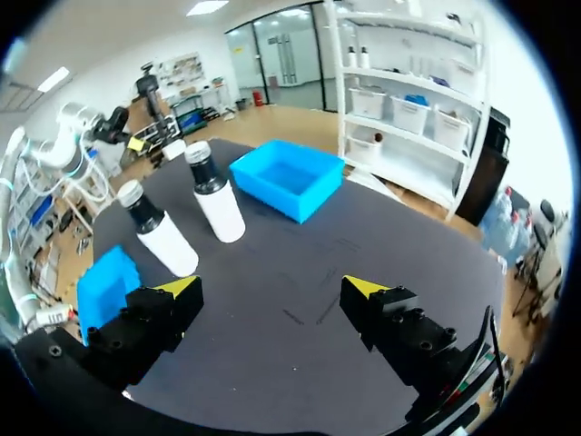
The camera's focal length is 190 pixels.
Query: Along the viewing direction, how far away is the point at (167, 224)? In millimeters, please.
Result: About 257 millimeters.
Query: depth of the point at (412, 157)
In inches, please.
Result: Approximately 58.5 inches.
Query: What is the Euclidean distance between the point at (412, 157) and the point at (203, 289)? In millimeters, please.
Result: ~1966 millimeters
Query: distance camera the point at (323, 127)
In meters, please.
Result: Roughly 2.631 meters from the viewpoint.
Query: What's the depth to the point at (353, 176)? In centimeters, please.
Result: Somewhere near 148.3 centimeters.
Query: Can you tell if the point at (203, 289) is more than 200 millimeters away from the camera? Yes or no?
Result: Yes.
